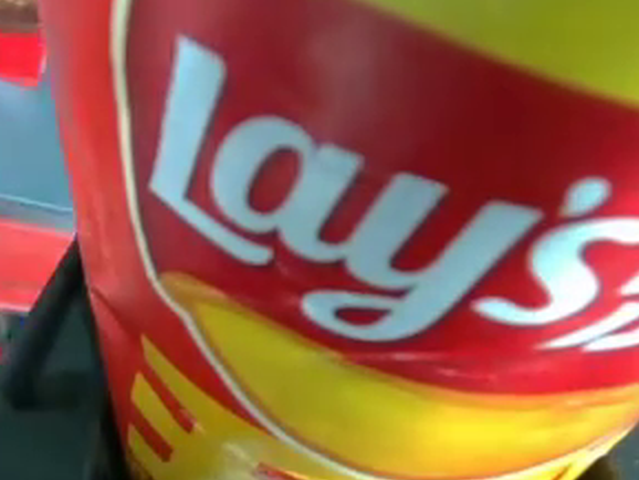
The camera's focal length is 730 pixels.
Can you tell how far the spot at pixel [582, 352] is from the camera?
2.2 in
What's the distance to the spot at pixel [182, 182] from the camera position?
2.0 in
what's the real distance the spot at pixel [151, 405] to the spot at pixel [182, 182]
1.2 in
So how far is the spot at pixel [582, 352] from the spot at pixel [301, 242]?
0.9 in
closer one? the spot at pixel [122, 434] / the spot at pixel [301, 242]
the spot at pixel [301, 242]
distance camera the spot at pixel [151, 405]
2.8 in
how about the spot at pixel [549, 155], is it farther than 0.97 in from the camera
Yes or no?
yes
How far does the camera sit from the spot at pixel [615, 54]?
1.5 in
